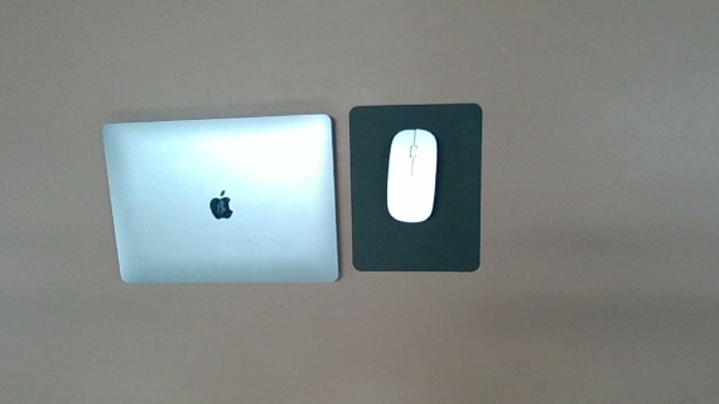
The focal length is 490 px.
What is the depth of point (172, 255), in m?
0.652
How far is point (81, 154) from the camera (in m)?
0.641
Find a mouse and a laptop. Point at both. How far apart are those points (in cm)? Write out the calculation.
Mouse: pixel (414, 149), depth ≈ 59.3 cm
Laptop: pixel (221, 200), depth ≈ 63.0 cm
Difference across the image ≈ 25.4 cm
Depth difference = 63.0 - 59.3 = 3.7 cm
Straight-line distance = sqrt(difference across the image^2 + depth difference^2) = sqrt(25.4^2 + 3.7^2) = 25.7 cm
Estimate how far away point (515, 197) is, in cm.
60.7
